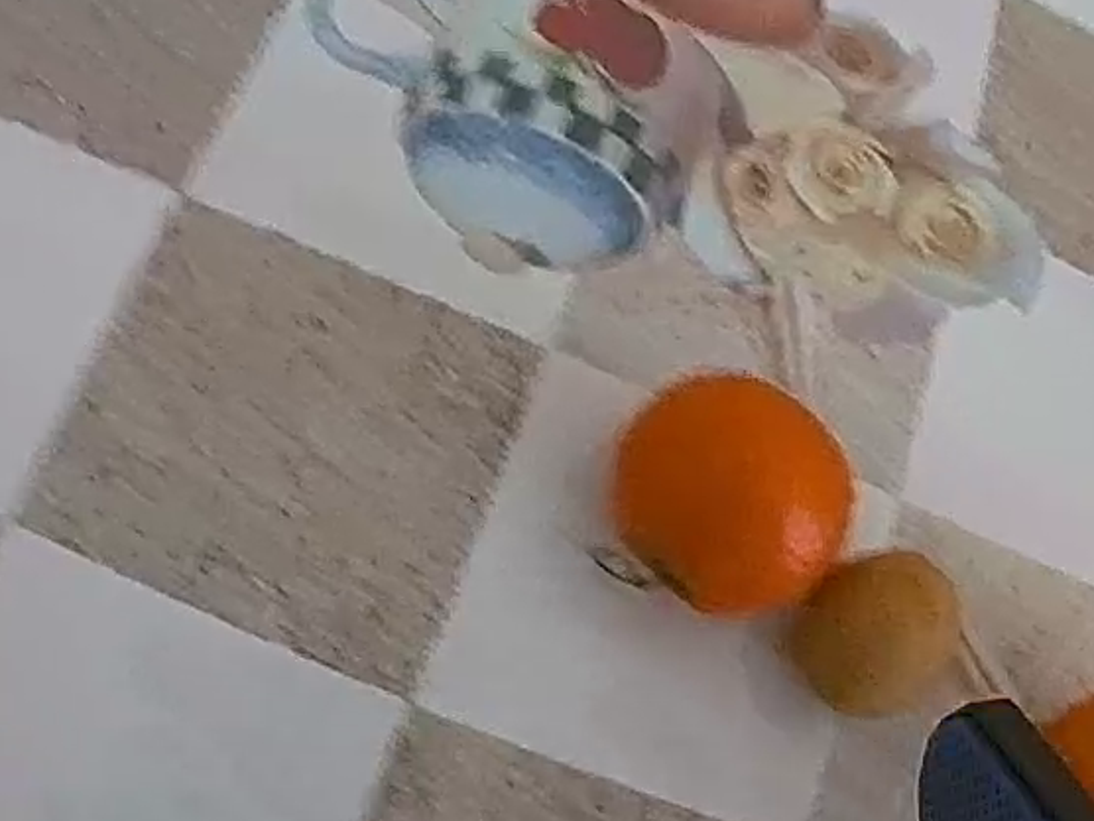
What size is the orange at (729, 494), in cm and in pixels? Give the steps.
Physical span ≈ 3.1 cm
Endpoints: (659, 577), (804, 408)
Apparent span = √((804 - 659)² + (577 - 408)²) = 223 px
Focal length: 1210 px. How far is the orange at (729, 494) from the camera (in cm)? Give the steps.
Distance from the camera = focal length · physical span / apparent span = 1210 · 3.1 / 223 = 16.8 cm
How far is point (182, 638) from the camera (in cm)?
17.1
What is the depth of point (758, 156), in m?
0.210
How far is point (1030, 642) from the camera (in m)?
0.185
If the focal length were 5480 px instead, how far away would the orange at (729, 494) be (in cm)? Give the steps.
Distance from the camera = focal length · physical span / apparent span = 5480 · 3.1 / 223 = 76.2 cm
